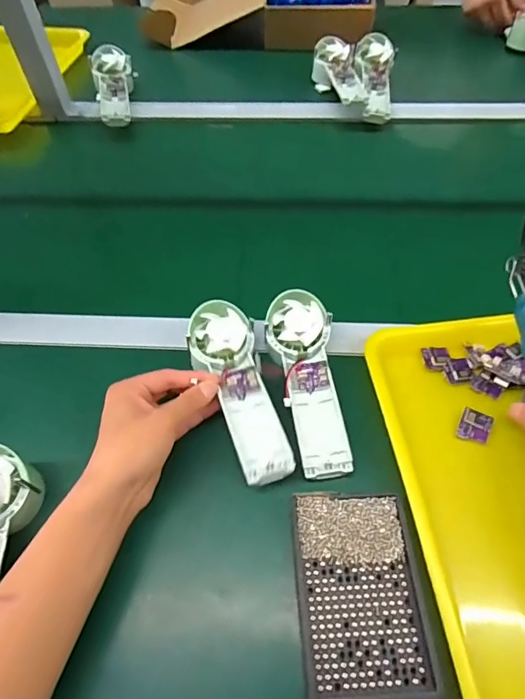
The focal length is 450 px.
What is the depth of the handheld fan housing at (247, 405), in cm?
41.0
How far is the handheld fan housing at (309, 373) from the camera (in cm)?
42.6
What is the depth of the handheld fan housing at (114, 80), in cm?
72.0
